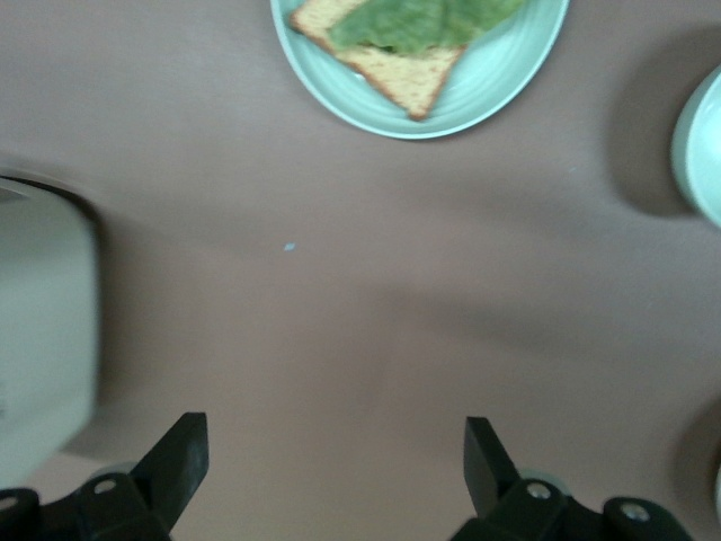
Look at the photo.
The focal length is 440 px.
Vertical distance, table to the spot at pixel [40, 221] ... 5.6 cm.
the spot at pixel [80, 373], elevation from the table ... 3.6 cm.
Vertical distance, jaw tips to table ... 22.2 cm.
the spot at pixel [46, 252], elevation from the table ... 6.4 cm.
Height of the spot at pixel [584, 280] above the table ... 0.0 cm.
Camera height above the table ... 35.8 cm.
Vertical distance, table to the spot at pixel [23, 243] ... 8.0 cm.
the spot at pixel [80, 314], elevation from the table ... 3.8 cm.
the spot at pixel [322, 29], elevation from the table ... 2.7 cm.
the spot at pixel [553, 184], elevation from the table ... 0.0 cm.
